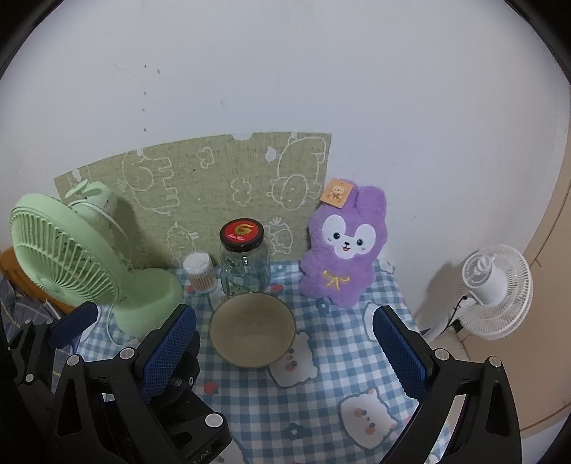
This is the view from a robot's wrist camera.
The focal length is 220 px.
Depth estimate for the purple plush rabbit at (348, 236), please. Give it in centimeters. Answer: 33.8
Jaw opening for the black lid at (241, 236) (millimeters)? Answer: 70
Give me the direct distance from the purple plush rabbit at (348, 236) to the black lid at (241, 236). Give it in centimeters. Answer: 16.7
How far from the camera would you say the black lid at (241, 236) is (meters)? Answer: 0.334
